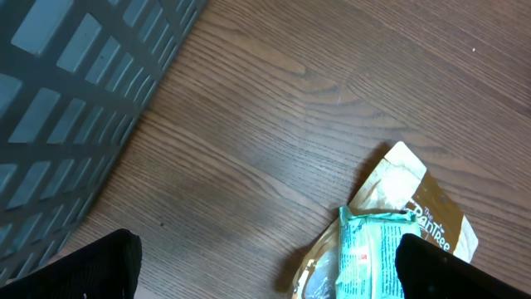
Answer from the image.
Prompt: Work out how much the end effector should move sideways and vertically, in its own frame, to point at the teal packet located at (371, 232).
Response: right 98 mm, down 107 mm

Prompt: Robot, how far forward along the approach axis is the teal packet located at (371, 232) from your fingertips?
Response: 120 mm

